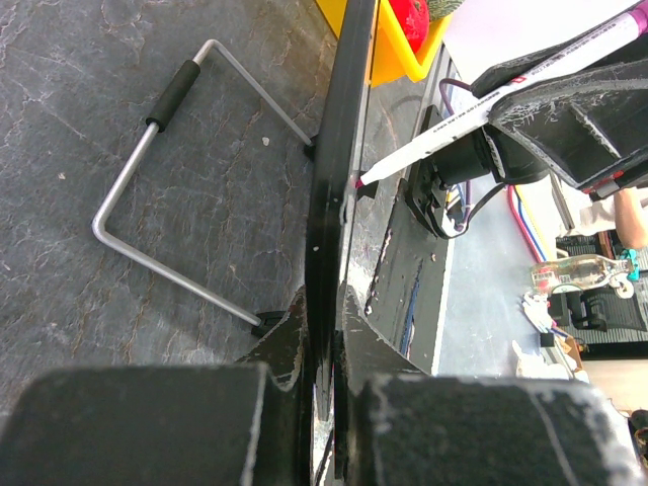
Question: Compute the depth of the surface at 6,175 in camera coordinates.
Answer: 15.7 centimeters

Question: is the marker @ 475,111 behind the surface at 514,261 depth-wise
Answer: no

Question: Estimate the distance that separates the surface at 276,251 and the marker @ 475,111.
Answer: 15.1 centimeters

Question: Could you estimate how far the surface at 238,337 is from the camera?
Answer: 22.8 centimeters

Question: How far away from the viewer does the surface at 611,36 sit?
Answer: 15.4 centimeters

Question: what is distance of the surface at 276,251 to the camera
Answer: 26.6 centimeters

